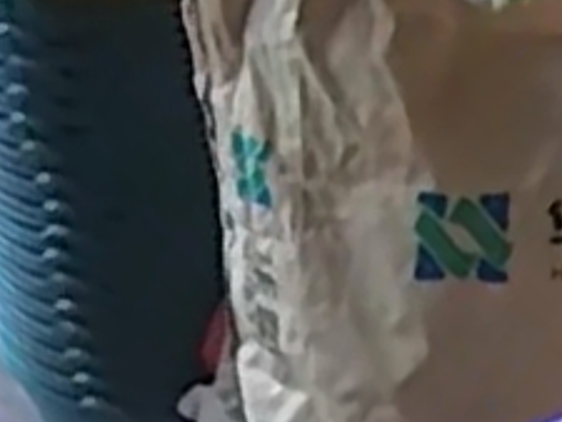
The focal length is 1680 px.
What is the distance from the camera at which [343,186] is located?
0.967 meters

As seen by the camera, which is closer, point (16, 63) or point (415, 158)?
point (415, 158)

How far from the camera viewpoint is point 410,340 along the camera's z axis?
968 millimetres

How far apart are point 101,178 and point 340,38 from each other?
41.1 centimetres

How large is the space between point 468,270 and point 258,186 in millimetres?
140

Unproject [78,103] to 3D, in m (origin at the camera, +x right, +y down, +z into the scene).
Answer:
(-0.154, -0.082, 1.283)

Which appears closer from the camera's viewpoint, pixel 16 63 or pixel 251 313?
pixel 251 313

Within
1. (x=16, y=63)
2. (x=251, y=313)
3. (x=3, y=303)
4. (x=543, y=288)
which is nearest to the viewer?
(x=543, y=288)

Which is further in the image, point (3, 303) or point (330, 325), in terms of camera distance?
point (3, 303)

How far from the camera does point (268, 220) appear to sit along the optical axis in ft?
3.290

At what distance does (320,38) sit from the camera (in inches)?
38.14

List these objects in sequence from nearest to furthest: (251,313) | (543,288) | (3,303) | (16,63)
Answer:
(543,288) → (251,313) → (16,63) → (3,303)

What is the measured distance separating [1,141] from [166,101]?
0.132m

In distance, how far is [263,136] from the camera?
99.6 centimetres

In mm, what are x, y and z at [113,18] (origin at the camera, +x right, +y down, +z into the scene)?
(-125, -144, 1256)

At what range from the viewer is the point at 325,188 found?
97.0cm

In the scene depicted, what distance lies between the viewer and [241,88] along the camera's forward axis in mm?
1018

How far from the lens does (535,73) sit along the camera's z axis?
38.92 inches

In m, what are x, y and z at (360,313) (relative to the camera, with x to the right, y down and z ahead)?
(0.046, 0.060, 0.979)

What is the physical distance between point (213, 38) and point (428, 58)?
138mm

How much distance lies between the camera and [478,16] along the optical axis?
0.996m

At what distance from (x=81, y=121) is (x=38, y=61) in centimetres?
7.2

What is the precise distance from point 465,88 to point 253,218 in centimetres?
15.0
